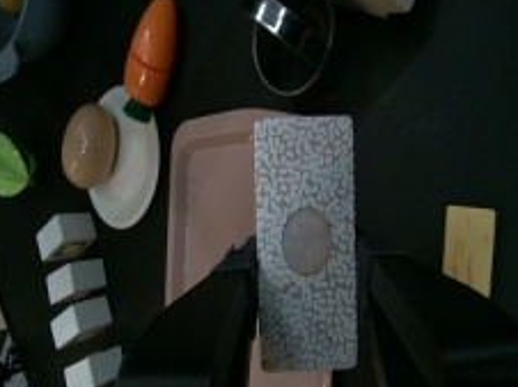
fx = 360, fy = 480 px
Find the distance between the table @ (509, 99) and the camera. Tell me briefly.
Looks like 8.4 inches.
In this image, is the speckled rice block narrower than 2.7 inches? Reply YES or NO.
YES.
